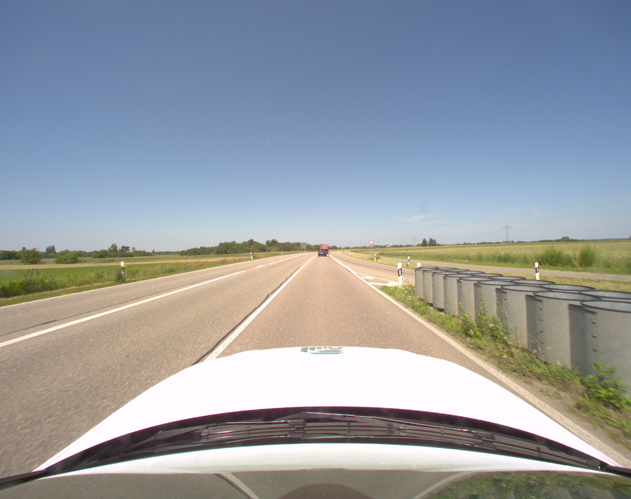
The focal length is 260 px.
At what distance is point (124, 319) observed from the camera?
601 centimetres

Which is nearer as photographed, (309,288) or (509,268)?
(309,288)

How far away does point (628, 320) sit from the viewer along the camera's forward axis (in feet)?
7.90

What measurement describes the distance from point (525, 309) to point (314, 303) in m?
4.79

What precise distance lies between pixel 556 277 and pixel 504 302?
529 inches

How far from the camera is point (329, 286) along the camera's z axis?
10.4 m

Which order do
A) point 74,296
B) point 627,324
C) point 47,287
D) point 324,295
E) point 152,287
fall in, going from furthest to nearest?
point 47,287, point 152,287, point 74,296, point 324,295, point 627,324

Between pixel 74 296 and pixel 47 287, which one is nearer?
pixel 74 296

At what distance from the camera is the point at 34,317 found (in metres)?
6.52

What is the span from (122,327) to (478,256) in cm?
2739

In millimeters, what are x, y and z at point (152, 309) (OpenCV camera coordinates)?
(-4329, 1563, 6987)

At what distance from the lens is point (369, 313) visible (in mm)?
6137

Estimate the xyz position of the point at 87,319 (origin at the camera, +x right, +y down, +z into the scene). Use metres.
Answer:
(-5.19, 1.58, 6.02)

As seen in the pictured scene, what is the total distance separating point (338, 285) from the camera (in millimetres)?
10949

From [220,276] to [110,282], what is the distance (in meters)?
6.01

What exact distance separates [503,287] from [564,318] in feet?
3.33

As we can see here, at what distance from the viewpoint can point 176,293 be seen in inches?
369

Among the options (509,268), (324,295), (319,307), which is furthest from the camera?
(509,268)

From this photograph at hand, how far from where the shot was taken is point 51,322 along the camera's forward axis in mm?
5991

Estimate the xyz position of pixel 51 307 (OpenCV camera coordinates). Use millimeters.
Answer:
(-7664, 1654, 7683)

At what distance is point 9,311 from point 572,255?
26572 millimetres

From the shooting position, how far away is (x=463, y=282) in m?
5.00
